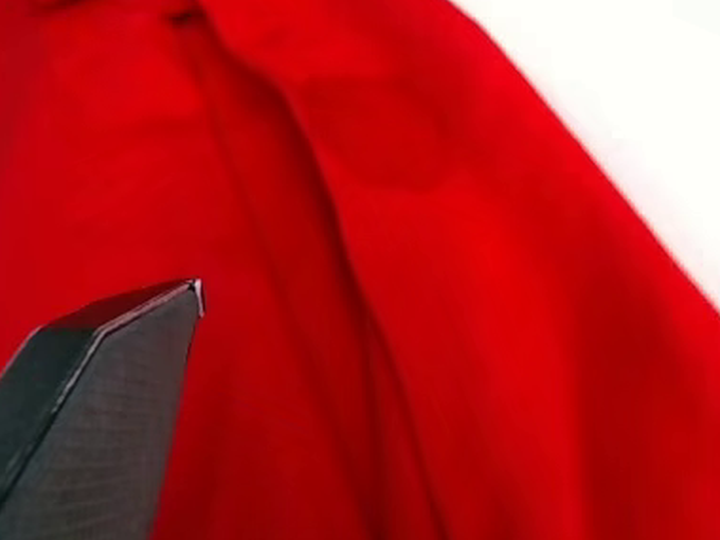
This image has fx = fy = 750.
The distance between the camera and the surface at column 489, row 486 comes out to 128 mm.
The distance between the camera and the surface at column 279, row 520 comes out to 139 mm.
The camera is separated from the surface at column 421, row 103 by 170 mm.
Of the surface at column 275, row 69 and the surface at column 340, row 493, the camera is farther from the surface at column 275, row 69.
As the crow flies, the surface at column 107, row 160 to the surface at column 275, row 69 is 46 mm.
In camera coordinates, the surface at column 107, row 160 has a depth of 183 mm.
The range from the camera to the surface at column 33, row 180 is 181 mm.
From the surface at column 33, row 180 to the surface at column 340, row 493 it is 104 mm.
